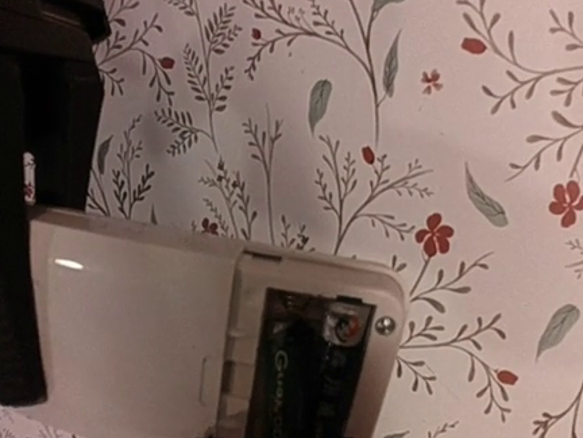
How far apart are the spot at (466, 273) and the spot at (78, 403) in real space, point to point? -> Around 16.8 centimeters, point to point.
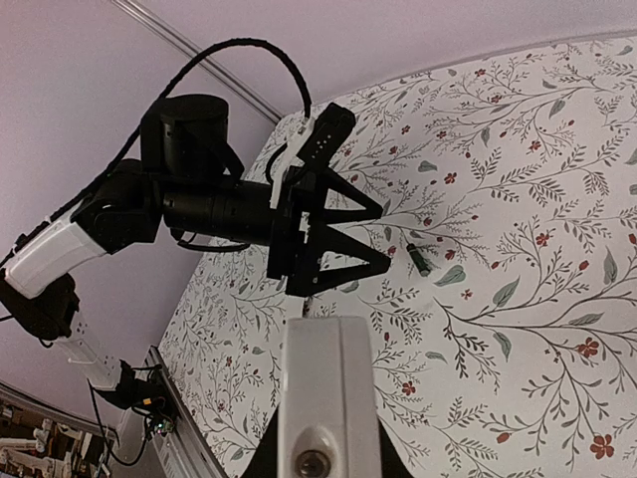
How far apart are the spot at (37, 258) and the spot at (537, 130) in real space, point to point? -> Around 57.4 centimeters, point to point.
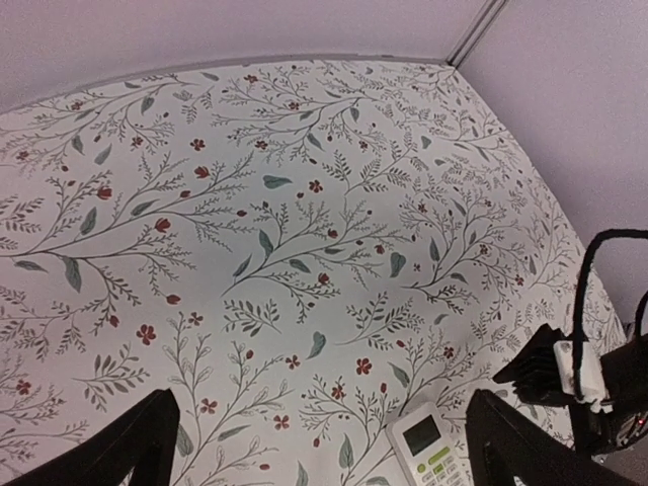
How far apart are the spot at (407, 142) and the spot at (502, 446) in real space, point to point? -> Around 46.0 centimeters, point to point.
